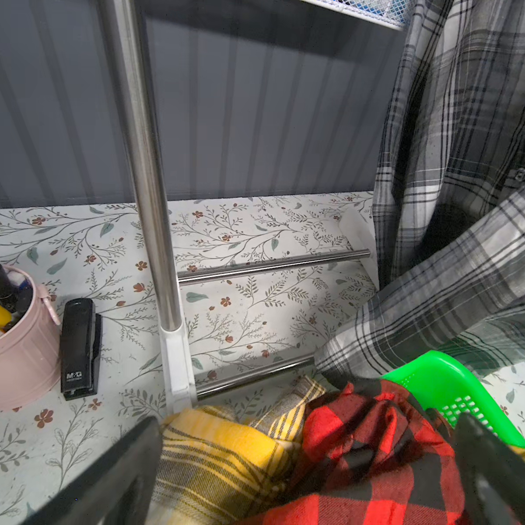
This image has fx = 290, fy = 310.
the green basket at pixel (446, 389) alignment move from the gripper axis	Right 18.2 cm, down 21.9 cm
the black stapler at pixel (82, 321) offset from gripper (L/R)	Left 25.8 cm
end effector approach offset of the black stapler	21.3 cm
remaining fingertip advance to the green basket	20.6 cm
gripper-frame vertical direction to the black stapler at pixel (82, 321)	Down
